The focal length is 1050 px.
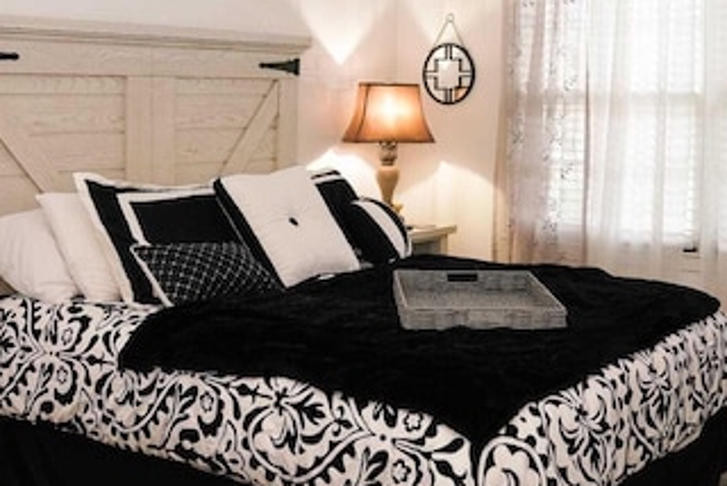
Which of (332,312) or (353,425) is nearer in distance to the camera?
(353,425)

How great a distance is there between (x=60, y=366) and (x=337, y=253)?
1072mm

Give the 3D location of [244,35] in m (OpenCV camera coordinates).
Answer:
(-0.50, -0.87, 4.44)

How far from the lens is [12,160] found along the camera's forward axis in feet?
12.3

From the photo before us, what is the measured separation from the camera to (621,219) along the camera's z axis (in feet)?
15.3

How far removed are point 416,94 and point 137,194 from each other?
5.80ft

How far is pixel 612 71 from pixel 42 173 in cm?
243

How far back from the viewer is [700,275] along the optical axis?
14.8 ft

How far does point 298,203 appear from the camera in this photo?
3938 mm

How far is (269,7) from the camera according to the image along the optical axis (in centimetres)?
474

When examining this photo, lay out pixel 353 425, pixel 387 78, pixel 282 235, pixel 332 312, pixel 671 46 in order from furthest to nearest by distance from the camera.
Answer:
pixel 387 78 > pixel 671 46 > pixel 282 235 > pixel 332 312 > pixel 353 425

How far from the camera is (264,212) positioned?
3815 millimetres

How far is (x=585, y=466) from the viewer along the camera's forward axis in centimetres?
251

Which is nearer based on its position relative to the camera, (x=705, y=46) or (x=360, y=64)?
(x=705, y=46)

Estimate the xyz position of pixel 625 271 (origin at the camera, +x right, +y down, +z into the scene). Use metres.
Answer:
(1.18, 0.13, 4.68)

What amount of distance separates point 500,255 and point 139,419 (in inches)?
96.0

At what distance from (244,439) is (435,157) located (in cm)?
287

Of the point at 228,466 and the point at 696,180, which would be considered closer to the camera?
the point at 228,466

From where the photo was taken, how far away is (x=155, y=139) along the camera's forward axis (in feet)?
13.7

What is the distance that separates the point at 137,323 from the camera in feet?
10.4

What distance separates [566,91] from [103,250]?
226 centimetres

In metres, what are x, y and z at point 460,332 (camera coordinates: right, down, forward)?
(0.27, 0.25, 2.90)

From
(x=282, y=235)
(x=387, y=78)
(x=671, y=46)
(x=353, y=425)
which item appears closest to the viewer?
(x=353, y=425)
